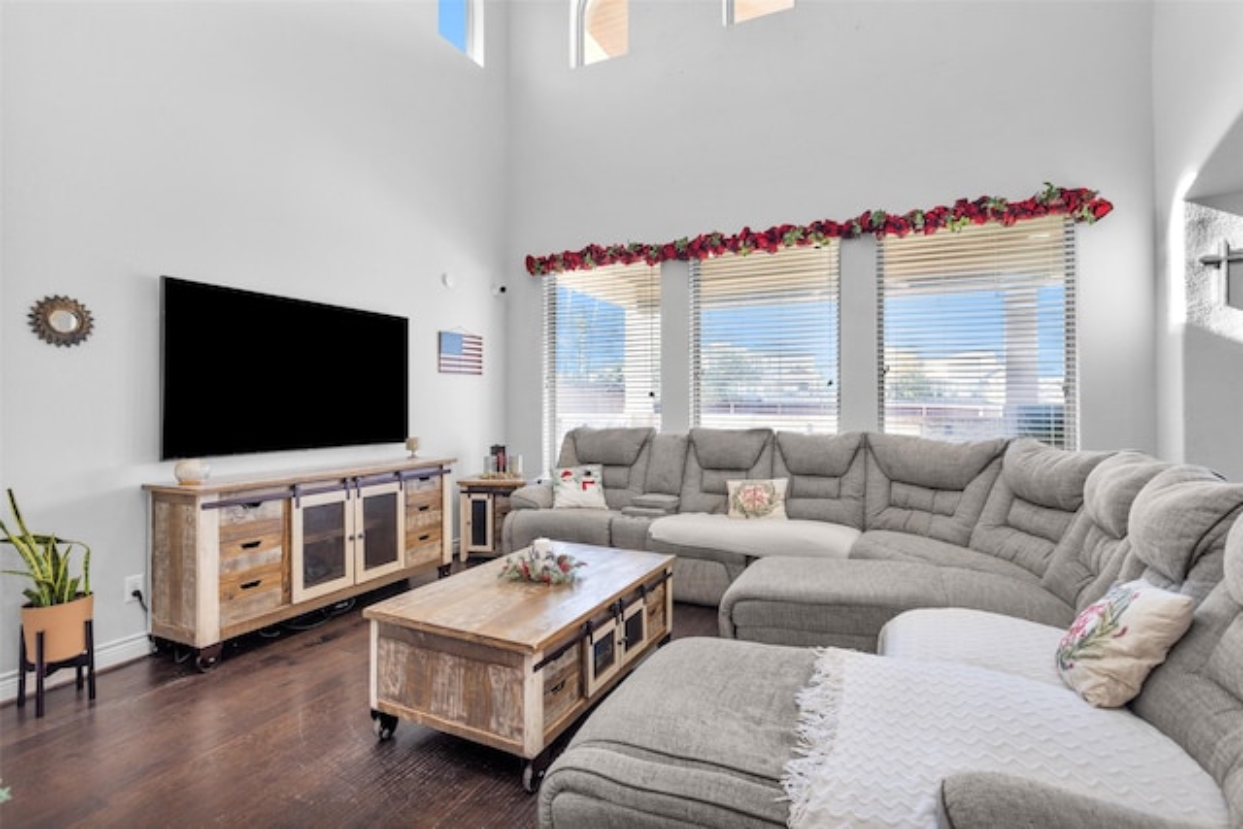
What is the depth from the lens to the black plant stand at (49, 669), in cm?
228.1
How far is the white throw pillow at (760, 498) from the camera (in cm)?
372.1
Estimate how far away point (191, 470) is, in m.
2.705
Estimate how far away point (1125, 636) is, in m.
1.405
